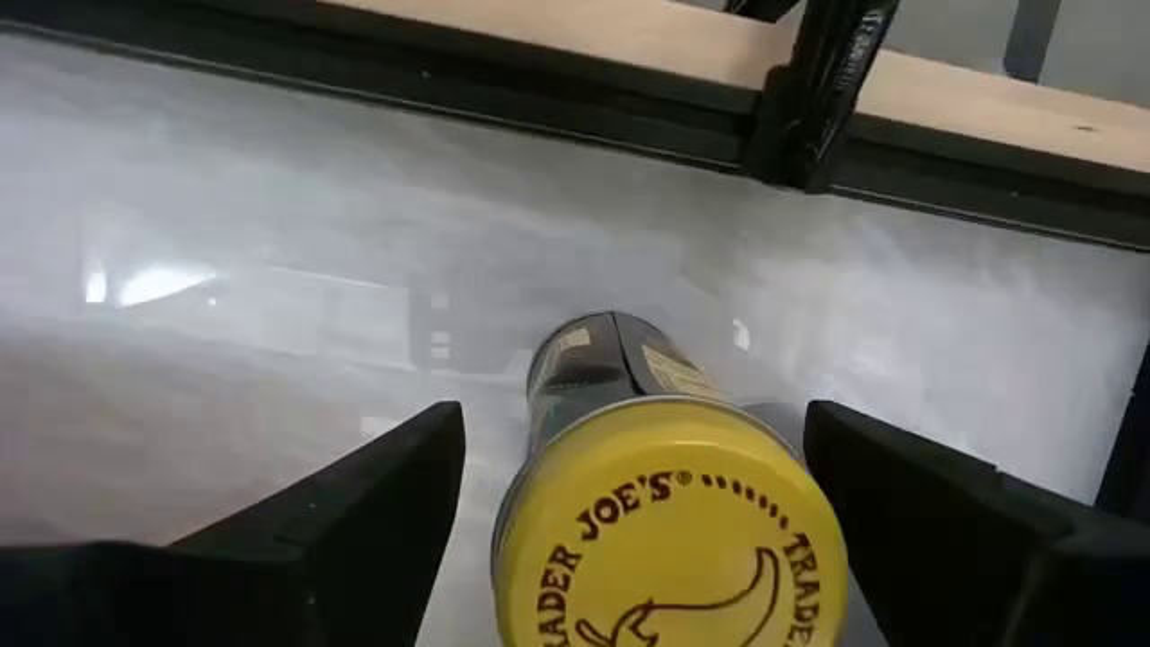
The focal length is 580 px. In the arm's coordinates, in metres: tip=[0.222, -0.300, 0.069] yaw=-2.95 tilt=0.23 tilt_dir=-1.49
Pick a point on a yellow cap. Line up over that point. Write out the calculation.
Yellow cap: at (672, 545)
Spot straight below the gripper: (644, 424)
Offset right in the picture ≈ 0.000 m
Offset up in the picture ≈ -0.004 m
Picture right, in the arm's axes = (cos(yaw), sin(yaw)) = (cos(-2.95), sin(-2.95)) = (-0.982, -0.190)
Picture up, in the arm's axes = (-sin(yaw), cos(yaw)) = (0.190, -0.982)
Move = offset right × picture right + offset up × picture up = 0.000 × (-0.982, -0.190) + (-0.004) × (0.190, -0.982) = (-0.001, 0.004) m
Target = tip + move = (0.222, -0.300) + (-0.001, 0.004) = (0.221, -0.296) m
Distance to move = √((-0.001)² + 0.004²) = 0.004 m
Lined up already (within 0.02 m)? 0.004 < 0.02, so yes
